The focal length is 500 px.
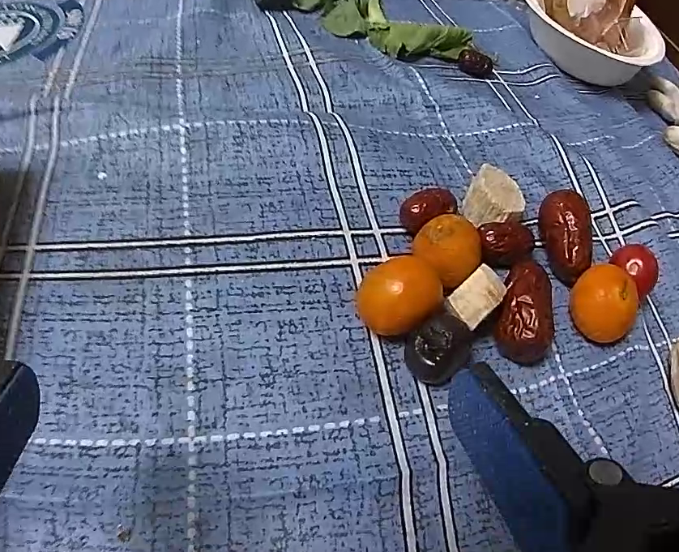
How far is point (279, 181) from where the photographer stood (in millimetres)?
235

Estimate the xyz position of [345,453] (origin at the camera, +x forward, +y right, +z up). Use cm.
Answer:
(16.5, 0.4, -6.1)

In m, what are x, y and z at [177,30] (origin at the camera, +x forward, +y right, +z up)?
(0.305, -0.110, 0.172)

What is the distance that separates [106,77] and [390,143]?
17.6 centimetres

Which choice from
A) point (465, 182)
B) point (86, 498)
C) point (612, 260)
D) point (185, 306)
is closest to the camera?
point (86, 498)

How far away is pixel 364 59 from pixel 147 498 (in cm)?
29.4

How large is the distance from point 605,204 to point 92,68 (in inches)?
12.95

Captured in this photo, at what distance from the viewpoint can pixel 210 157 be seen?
0.232 meters

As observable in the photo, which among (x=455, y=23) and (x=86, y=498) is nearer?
(x=86, y=498)

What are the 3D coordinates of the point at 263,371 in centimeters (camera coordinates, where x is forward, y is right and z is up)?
(17.7, -2.7, -3.5)

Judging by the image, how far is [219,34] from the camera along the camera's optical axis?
1.025 feet

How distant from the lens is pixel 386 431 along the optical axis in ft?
0.565

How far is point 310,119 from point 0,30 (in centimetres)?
26.2

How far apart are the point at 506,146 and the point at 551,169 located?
0.032 metres

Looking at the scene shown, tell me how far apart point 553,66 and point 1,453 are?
427 mm

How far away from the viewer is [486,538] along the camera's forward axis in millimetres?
153

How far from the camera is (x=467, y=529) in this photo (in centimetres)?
15.5

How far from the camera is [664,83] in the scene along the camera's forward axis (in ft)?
1.271

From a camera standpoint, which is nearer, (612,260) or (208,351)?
(208,351)

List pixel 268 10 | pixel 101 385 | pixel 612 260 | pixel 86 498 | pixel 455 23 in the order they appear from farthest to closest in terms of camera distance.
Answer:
pixel 455 23
pixel 268 10
pixel 612 260
pixel 101 385
pixel 86 498

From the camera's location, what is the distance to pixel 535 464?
0.078 meters

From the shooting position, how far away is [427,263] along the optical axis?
0.204 meters

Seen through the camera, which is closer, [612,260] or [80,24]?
[612,260]
